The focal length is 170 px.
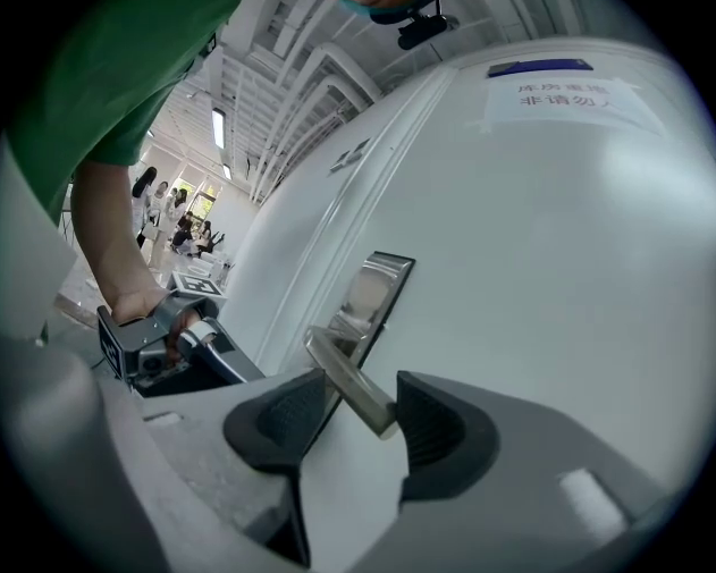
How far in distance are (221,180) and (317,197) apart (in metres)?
5.32

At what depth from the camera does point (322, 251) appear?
0.31m

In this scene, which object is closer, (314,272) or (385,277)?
(385,277)

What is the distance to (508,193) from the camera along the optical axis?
0.13 m

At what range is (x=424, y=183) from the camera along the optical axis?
0.732 feet

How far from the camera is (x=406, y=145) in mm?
294

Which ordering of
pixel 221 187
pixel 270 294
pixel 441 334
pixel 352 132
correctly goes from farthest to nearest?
pixel 221 187 → pixel 352 132 → pixel 270 294 → pixel 441 334

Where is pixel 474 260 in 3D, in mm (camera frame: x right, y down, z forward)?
(109, -25, 141)

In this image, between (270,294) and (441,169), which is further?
(270,294)

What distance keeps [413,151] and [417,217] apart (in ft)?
0.60

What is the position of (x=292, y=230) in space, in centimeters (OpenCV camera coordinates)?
(-24.9, -21.1, 61.2)

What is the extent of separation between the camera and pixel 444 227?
17.7 cm

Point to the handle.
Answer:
[352, 377]

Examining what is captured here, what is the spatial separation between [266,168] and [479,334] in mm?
3367

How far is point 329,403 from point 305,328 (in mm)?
132

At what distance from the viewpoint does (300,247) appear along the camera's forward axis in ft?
1.53

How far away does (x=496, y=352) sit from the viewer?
0.343 ft

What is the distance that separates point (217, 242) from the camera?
147.66 inches

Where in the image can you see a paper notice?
(561, 93)
